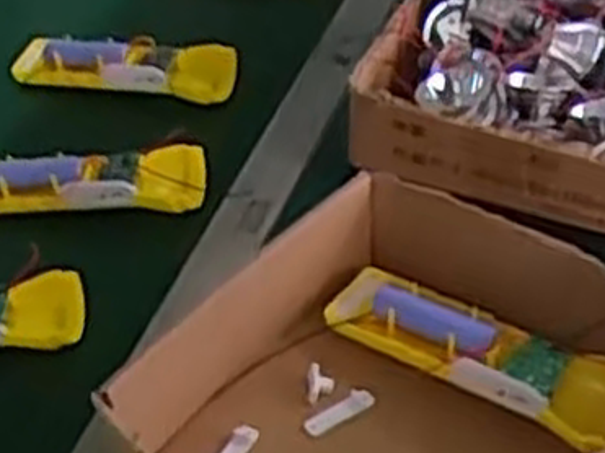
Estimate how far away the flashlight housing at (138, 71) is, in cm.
89.6
